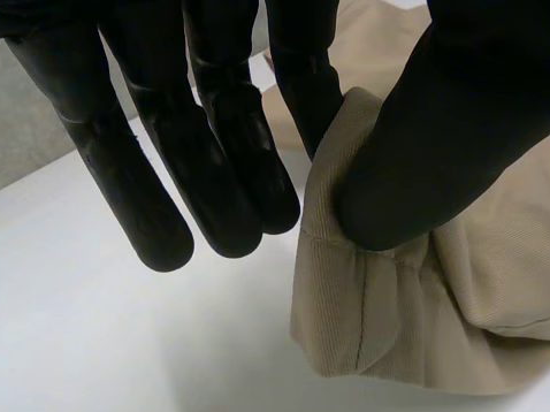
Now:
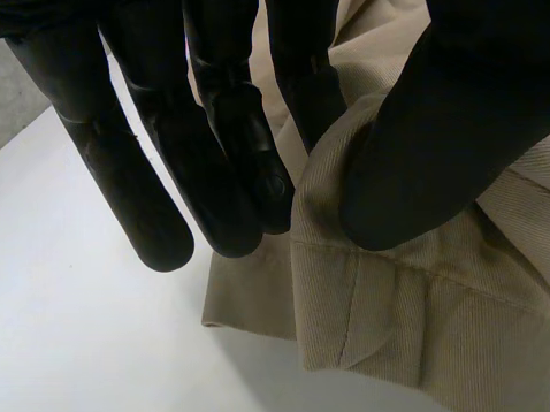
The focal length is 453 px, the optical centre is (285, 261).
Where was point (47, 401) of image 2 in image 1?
[96, 351]
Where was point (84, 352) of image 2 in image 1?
[136, 318]
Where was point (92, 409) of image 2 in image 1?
[136, 362]
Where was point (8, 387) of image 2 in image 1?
[62, 335]
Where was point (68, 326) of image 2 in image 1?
[124, 296]
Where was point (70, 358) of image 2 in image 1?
[122, 321]
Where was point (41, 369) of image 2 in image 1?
[95, 326]
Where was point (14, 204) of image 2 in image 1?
[87, 193]
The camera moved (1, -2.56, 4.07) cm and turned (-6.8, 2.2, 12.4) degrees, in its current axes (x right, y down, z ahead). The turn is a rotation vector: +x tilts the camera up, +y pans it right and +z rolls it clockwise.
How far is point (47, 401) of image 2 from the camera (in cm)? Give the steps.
Match in image 1: (96, 351)
Lens distortion: small
Without the rotation = (96, 351) rotated by (6.8, -2.2, -12.4) degrees = (98, 337)
Shift in y = 337 - 401 = -64 px
Pixels from centre = 337 - 261 = 76 px
Depth = (focal length * move down - pixels from centre * move ahead) / shift = (453 * (-2.56) - 76 * 4.07) / (-64) = (-1159.68 - 309.32) / (-64) = -1469 / (-64) = 23.0 cm
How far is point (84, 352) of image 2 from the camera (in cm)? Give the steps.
Match in image 1: (136, 318)
Lens distortion: small
Without the rotation = (136, 318) rotated by (6.8, -2.2, -12.4) degrees = (129, 297)
Shift in y = 297 - 352 = -55 px
Pixels from centre = 297 - 261 = 36 px
Depth = (focal length * move down - pixels from centre * move ahead) / shift = (453 * (-2.56) - 36 * 4.07) / (-55) = (-1159.68 - 146.52) / (-55) = -1306.2 / (-55) = 23.7 cm
